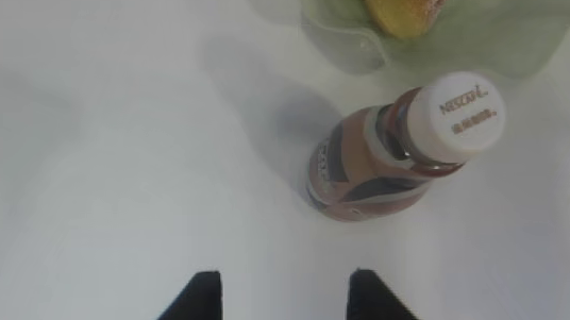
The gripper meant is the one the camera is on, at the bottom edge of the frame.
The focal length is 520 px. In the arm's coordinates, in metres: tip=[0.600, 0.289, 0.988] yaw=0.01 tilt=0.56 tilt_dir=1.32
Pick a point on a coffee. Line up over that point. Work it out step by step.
Coffee: at (403, 151)
Where the gripper would land: (226, 278)
Error right in the picture ≈ 0.062 m
Error up in the picture ≈ 0.055 m
Picture right, in the arm's axes = (cos(yaw), sin(yaw)) = (cos(0.01), sin(0.01)) = (1.000, 0.010)
Picture up, in the arm's axes = (-sin(yaw), cos(yaw)) = (-0.010, 1.000)
Move = error right × picture right + error up × picture up = 0.062 × (1.000, 0.010) + 0.055 × (-0.010, 1.000) = (0.061, 0.056) m
Target = tip + move = (0.600, 0.289) + (0.061, 0.056) = (0.661, 0.345) m
Length of the move = √(0.061² + 0.056²) = 0.083 m
Lined up before the move (within 0.02 m)? 0.083 ≥ 0.02, so no
